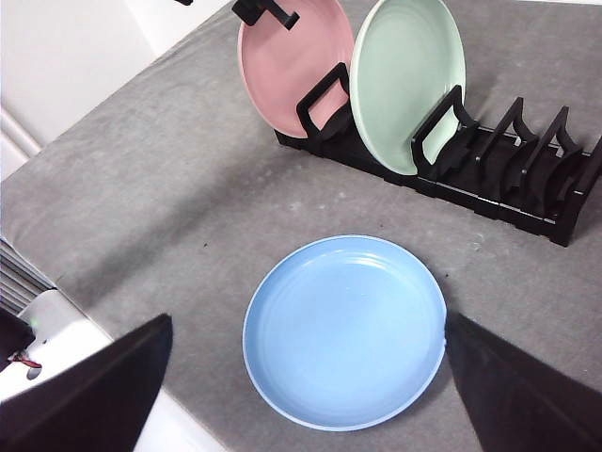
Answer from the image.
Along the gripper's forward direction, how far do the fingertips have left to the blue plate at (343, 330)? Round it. about 0.25 m
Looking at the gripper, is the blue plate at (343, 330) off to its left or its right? right
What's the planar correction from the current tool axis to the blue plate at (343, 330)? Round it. 0.03 m to the right, then 0.18 m down
